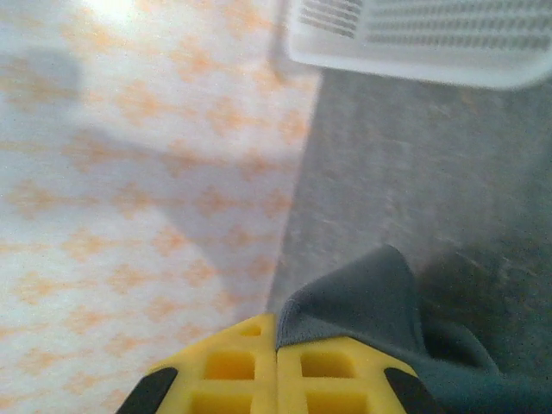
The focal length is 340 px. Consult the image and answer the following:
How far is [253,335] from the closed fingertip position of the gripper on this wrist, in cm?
1.7

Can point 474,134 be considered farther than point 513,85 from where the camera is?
Yes

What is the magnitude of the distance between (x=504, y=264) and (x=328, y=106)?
1.125 ft

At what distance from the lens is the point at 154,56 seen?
43.9 centimetres

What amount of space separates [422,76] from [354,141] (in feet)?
0.712

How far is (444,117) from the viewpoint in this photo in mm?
375

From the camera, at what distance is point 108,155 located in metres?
0.462

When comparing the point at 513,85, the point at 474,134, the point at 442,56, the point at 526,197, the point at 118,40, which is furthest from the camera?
the point at 118,40

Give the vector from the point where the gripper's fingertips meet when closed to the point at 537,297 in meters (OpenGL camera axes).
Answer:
(0.229, -0.048, -0.204)

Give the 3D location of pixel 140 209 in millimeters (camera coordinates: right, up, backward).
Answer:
(-213, -8, -514)

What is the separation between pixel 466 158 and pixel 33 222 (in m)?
0.544

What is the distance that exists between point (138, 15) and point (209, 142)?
0.615 feet

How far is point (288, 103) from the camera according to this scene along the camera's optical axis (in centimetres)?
55.7

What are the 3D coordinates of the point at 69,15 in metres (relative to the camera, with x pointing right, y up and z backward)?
(-0.240, 0.216, -0.381)

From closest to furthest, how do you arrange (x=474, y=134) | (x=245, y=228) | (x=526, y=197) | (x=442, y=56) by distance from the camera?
(x=526, y=197) < (x=474, y=134) < (x=442, y=56) < (x=245, y=228)

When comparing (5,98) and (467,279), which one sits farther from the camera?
(5,98)

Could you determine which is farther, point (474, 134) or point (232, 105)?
point (232, 105)

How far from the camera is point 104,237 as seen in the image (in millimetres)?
507

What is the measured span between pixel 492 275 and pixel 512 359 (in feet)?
0.255

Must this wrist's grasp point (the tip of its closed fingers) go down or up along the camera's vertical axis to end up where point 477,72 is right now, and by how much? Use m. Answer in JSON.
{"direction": "up", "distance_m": 0.130}

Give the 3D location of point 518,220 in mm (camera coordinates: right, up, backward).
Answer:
(223, -15, -311)

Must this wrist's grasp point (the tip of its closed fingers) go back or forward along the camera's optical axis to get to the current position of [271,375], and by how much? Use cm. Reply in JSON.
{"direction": "back", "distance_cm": 3.1}

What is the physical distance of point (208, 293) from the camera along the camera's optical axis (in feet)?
2.119

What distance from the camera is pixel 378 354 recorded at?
2.71 inches

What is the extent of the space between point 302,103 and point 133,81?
264 mm

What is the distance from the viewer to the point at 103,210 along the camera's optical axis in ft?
1.604

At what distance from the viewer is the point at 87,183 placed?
1.522 ft
